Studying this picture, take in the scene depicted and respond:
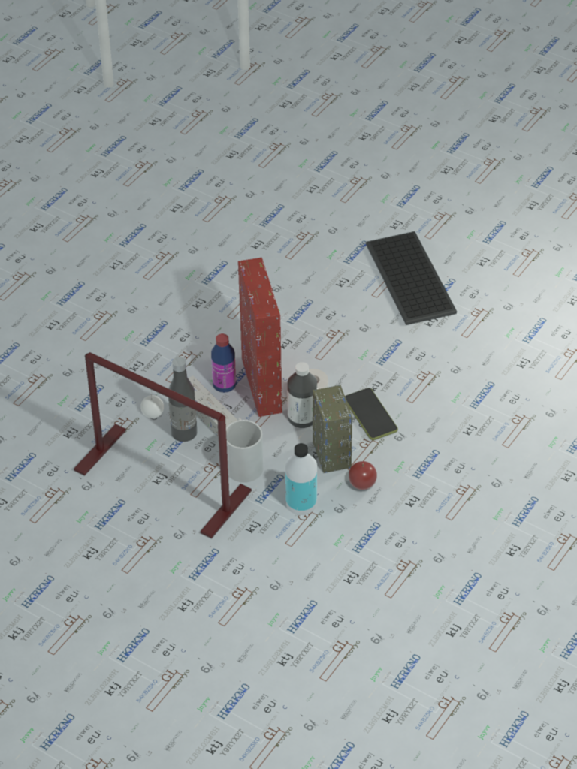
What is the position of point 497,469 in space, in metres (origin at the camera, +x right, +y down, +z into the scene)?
(0.468, 0.191, 4.296)

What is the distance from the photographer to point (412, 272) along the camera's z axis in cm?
471.3

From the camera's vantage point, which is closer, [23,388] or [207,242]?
[23,388]

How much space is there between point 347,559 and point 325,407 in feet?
1.11

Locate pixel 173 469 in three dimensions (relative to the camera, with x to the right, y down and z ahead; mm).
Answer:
(-257, 191, 4305)

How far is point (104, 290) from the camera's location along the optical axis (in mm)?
4707

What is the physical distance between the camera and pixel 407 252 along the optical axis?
4.77 meters

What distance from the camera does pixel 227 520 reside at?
4.20 meters

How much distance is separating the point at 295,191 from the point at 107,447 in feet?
3.22

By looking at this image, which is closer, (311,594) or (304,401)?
(311,594)

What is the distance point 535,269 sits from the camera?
474.3 cm

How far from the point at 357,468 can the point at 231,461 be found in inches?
10.97

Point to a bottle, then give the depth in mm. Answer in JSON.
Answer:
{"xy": [223, 364], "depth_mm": 4398}

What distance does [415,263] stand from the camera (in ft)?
15.54

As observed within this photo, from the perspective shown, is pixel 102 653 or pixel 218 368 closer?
pixel 102 653

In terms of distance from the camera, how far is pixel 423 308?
182.19 inches

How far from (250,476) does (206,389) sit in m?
0.27

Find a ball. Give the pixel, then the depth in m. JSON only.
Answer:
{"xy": [152, 406], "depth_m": 4.088}

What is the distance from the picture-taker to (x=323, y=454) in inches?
167.28
